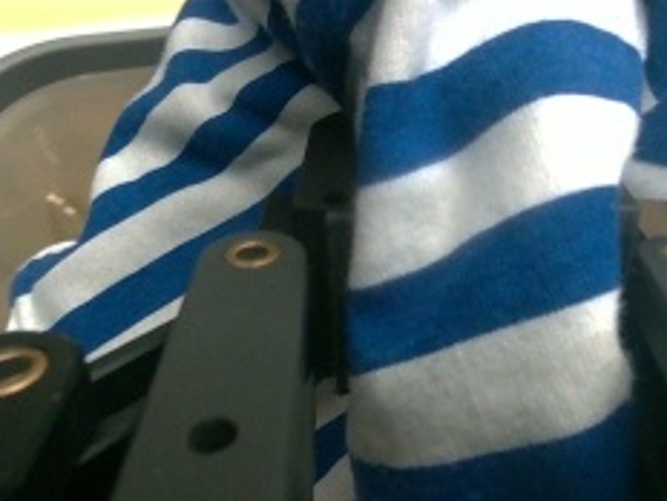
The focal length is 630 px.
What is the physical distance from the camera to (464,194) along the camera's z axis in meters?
0.08

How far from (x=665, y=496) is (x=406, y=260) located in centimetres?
3.9

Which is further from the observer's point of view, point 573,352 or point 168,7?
point 168,7

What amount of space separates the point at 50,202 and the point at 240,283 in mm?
152

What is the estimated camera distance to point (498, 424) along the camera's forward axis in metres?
0.07

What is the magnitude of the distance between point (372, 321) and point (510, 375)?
0.02 metres

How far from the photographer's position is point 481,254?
74mm

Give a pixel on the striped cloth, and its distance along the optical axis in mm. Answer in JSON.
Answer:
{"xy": [490, 208], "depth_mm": 74}

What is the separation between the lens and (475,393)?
7.2 centimetres

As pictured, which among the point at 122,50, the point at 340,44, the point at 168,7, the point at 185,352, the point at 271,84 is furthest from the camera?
the point at 168,7

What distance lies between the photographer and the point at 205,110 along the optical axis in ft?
0.38

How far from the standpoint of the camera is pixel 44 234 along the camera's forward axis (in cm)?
20.3

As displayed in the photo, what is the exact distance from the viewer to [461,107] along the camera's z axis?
3.07 inches

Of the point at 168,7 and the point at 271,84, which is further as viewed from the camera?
the point at 168,7

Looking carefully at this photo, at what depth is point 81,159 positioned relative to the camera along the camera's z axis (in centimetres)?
20.1

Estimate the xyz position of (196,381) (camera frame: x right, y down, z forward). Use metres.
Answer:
(-0.013, 0.012, 0.061)

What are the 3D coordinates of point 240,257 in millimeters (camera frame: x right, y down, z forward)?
(-12, 1, 80)
